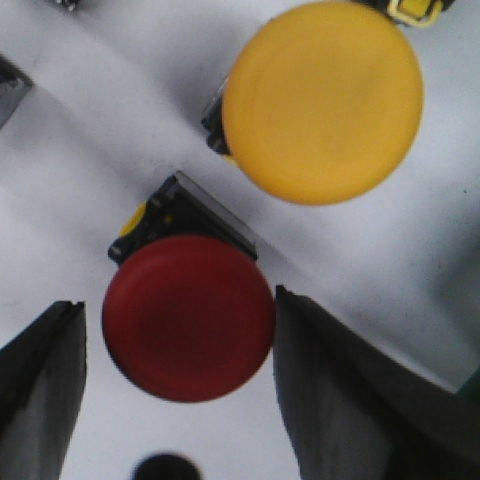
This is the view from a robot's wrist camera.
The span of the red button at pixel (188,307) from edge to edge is 3.8 cm.
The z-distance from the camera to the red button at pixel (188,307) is 10.5 cm.
